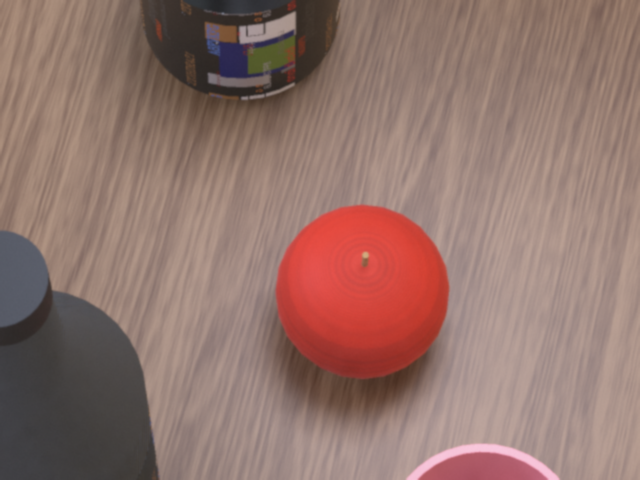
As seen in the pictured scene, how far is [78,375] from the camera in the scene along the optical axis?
0.861m

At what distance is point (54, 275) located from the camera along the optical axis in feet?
3.657

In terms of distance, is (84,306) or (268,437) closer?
(84,306)

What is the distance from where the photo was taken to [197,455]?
42.86 inches

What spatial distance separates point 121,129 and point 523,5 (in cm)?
17.8

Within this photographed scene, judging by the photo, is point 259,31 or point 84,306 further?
point 259,31

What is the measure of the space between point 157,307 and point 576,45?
0.210m

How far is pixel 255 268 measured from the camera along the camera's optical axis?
3.664 feet

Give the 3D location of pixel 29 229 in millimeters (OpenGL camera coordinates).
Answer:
(-119, 4, -1122)

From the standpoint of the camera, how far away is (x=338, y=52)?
45.33 inches

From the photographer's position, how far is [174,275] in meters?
1.115

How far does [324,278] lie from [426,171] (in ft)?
0.332

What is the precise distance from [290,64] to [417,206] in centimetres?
7.8

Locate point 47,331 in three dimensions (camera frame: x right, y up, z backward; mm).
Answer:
(-81, -27, -818)

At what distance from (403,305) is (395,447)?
0.070 metres

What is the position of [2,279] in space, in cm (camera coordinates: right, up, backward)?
(-9.2, -1.1, -79.4)

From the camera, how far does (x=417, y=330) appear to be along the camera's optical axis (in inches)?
41.65

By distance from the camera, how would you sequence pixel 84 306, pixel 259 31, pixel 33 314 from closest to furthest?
pixel 33 314 → pixel 84 306 → pixel 259 31

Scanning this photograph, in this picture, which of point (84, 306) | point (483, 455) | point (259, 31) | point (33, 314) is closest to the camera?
point (33, 314)

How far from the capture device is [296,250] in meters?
1.066

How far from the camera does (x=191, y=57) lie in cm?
110.8

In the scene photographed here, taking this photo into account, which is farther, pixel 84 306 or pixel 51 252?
pixel 51 252

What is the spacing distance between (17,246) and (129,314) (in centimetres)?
31.3
